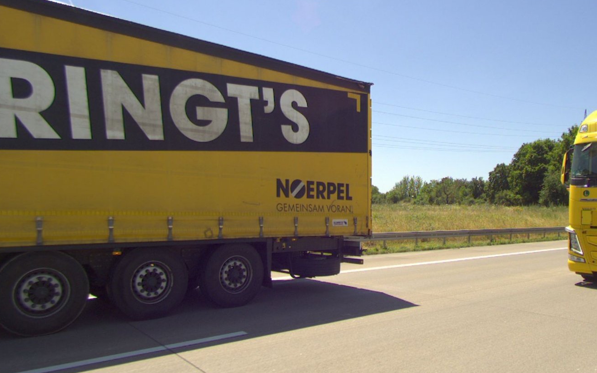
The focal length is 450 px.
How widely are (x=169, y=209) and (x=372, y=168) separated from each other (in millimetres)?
4159

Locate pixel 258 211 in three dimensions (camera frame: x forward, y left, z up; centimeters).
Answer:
(740, 63, -39)

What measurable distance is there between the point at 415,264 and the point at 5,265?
9.63m

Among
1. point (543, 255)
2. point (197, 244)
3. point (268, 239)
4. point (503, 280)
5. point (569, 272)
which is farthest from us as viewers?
point (543, 255)

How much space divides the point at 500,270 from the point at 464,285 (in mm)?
3000

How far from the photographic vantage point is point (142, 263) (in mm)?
6841

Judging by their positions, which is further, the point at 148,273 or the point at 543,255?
the point at 543,255

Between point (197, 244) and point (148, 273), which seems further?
point (197, 244)

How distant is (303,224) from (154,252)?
250 centimetres

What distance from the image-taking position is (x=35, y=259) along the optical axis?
5.89 m

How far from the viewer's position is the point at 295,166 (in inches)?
313

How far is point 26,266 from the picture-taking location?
6.03 metres

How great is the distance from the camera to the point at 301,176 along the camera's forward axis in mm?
8014

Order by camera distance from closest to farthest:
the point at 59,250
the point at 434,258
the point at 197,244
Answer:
the point at 59,250
the point at 197,244
the point at 434,258

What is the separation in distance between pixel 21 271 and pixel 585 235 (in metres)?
10.2

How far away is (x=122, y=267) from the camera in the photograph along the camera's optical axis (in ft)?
24.1

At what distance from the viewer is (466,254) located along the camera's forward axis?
612 inches

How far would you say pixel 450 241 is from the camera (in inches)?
785

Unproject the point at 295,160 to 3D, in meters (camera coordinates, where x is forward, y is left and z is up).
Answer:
(7.96, 0.04, 0.43)

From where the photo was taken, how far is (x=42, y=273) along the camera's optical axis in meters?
6.07

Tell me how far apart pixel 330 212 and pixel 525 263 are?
761 cm

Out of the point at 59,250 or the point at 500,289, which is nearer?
the point at 59,250

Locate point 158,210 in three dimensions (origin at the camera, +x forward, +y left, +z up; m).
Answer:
(6.46, 1.93, -0.32)
